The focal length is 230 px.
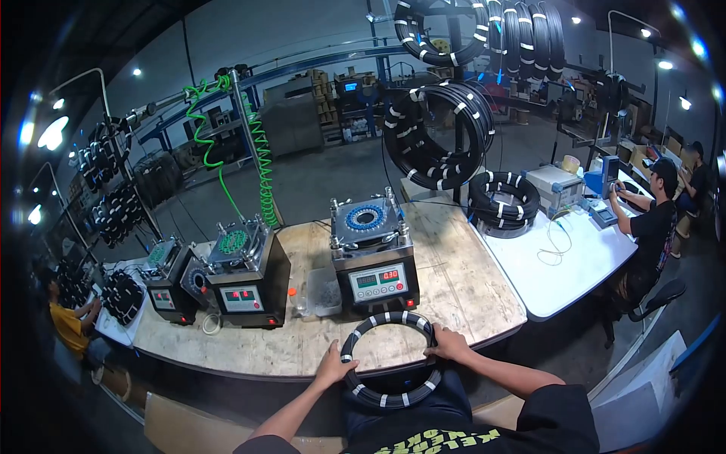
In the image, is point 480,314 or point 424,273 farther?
point 424,273

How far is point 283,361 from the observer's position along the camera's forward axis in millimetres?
576

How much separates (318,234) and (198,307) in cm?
70.0

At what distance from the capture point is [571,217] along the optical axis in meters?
0.908

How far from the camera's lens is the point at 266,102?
390.8cm

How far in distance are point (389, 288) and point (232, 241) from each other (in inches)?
20.50

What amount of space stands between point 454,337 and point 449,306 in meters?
0.177

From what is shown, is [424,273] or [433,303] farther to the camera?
[424,273]

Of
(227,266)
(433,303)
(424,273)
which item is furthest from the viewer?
(424,273)

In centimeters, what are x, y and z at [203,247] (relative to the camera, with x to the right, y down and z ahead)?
(-84.2, 17.2, 87.9)

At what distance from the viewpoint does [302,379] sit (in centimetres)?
54.0

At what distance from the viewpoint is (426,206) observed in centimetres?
110.1

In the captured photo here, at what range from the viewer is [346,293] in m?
0.627

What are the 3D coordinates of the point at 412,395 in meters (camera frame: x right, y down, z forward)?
(0.086, 0.464, 0.446)

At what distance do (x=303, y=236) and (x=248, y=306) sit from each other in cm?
48.4

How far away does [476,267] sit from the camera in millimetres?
777

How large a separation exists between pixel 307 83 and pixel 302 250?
4.152 metres

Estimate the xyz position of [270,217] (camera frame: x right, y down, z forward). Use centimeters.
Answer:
(-54.8, 3.0, 108.9)

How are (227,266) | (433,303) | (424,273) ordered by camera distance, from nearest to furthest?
(227,266) → (433,303) → (424,273)

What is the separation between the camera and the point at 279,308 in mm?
705

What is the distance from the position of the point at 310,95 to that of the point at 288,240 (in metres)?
3.587

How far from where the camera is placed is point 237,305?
0.612 meters

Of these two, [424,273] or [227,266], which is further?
[424,273]
